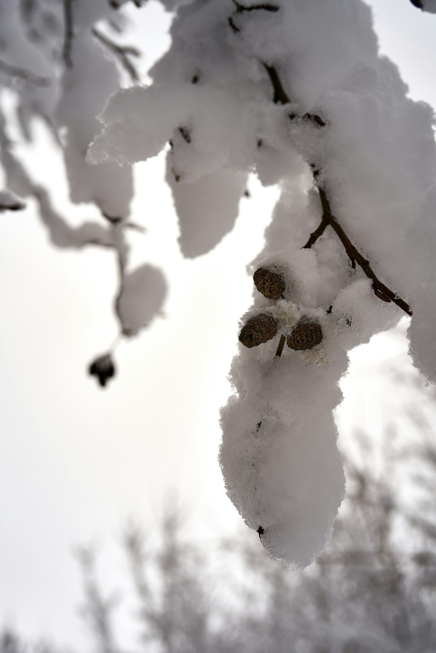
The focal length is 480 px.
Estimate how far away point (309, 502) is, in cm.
19.9
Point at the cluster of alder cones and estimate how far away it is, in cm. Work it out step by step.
Position in the image: (269, 323)
Opposite edges: (253, 275), (298, 350)
Apparent span = sqrt((298 - 253)**2 + (350 - 275)**2) = 87 px
Actual span ~ 3.5 cm
Distance from the camera = focal length * actual span / apparent span = 480 * 3.5 / 87 = 19.3 cm
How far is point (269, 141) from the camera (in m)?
0.298
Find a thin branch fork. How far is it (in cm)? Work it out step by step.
Position in the image: (334, 222)
Opposite edges: (263, 63), (408, 314)
Apparent span = sqrt((408 - 263)**2 + (314 - 63)**2) = 290 px
Actual span ~ 13.3 cm
Distance from the camera = focal length * actual span / apparent span = 480 * 13.3 / 290 = 22.0 cm
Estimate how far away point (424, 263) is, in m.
0.213
